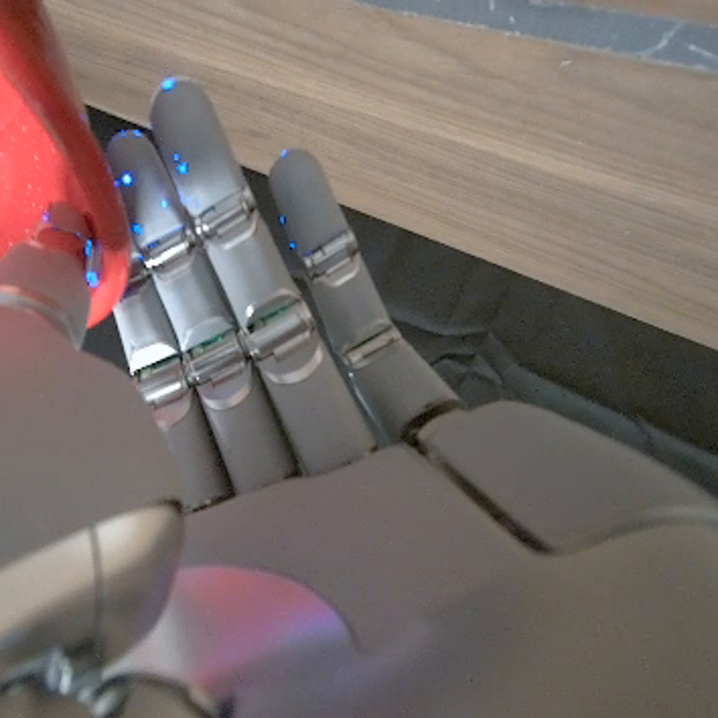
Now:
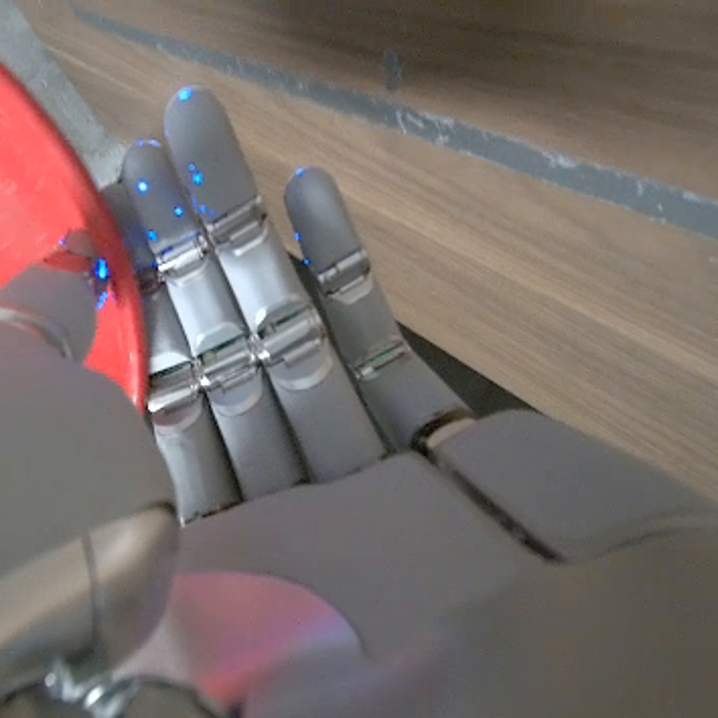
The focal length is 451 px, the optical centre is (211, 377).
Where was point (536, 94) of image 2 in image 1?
out of view
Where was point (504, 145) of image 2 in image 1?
out of view
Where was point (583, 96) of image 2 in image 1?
out of view
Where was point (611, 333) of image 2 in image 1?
[493, 157]
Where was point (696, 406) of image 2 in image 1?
[572, 207]
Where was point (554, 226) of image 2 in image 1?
[424, 59]
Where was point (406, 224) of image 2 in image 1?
[289, 88]
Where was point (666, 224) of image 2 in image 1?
[520, 35]
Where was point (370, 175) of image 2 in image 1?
[240, 41]
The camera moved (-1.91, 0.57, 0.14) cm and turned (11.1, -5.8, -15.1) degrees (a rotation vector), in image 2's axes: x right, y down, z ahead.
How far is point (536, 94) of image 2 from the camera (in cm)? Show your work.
In image 1: out of view, so can't triangulate
Estimated depth ≈ 19.2 cm
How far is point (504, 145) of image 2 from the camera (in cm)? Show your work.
In image 1: out of view, so can't triangulate
Estimated depth ≈ 22.3 cm
